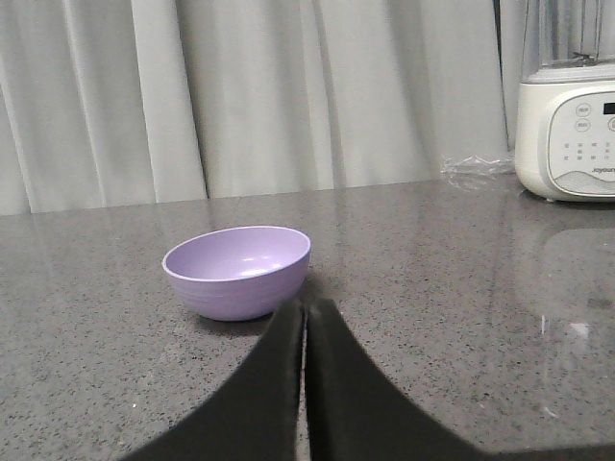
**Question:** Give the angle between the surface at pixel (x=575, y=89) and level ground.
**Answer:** Approximately 47°

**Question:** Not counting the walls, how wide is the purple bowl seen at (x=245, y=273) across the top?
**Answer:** Approximately 127 millimeters

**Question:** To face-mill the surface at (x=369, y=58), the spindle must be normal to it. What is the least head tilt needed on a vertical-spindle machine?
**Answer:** Approximately 88°

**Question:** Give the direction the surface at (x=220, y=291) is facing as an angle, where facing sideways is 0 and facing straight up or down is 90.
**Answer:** Approximately 11°

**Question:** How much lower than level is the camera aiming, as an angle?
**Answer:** Approximately 18°

